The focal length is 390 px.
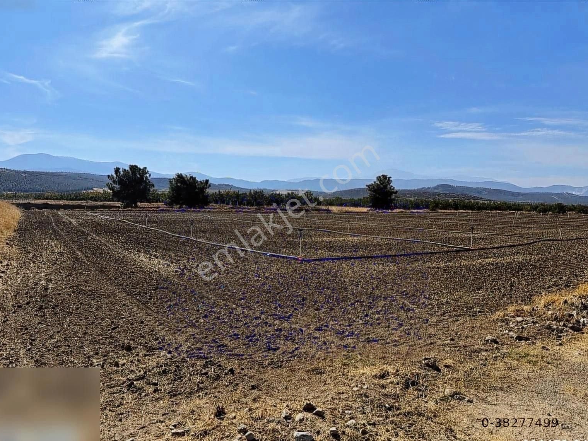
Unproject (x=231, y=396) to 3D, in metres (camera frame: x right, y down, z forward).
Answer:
(-0.69, 1.96, 4.31)

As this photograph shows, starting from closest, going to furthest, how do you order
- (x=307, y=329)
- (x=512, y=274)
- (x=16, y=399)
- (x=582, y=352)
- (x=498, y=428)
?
(x=16, y=399) < (x=498, y=428) < (x=582, y=352) < (x=307, y=329) < (x=512, y=274)

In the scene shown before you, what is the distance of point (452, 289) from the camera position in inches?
386

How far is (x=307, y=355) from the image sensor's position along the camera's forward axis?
5558 millimetres

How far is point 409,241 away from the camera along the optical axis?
66.0ft

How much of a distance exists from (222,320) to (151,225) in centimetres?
2289

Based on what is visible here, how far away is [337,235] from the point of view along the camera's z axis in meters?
23.3

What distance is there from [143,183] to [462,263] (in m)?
63.5

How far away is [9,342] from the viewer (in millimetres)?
5772

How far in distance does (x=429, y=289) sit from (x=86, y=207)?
56652 millimetres

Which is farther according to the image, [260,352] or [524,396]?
[260,352]

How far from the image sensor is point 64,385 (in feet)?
3.66

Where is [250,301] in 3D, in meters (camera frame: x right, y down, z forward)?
(-0.96, 1.79, 8.49)

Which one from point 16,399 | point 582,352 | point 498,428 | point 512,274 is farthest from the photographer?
point 512,274

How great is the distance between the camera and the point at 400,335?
645cm

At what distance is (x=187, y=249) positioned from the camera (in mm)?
16432

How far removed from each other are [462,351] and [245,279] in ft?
21.0

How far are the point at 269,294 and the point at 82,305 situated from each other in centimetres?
397

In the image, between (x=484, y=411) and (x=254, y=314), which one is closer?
(x=484, y=411)

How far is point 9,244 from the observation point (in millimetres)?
17063

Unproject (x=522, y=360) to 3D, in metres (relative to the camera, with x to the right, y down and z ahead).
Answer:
(3.04, 1.86, 5.14)

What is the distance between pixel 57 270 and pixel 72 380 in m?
12.4
